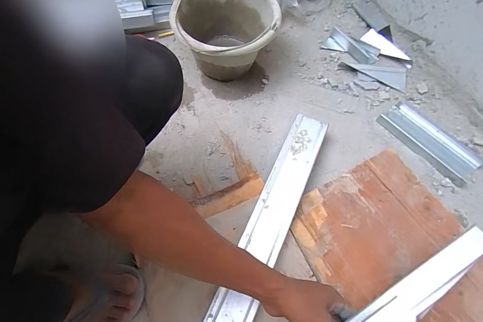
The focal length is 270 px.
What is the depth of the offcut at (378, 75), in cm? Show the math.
Edges: (342, 62), (404, 91)
True size ≈ 18.3 cm
Apparent size = √((404 - 342)² + (91 - 62)²) = 68 px
Distance from the camera = focal length · true size / apparent size = 270 · 18.3 / 68 = 72.7 cm
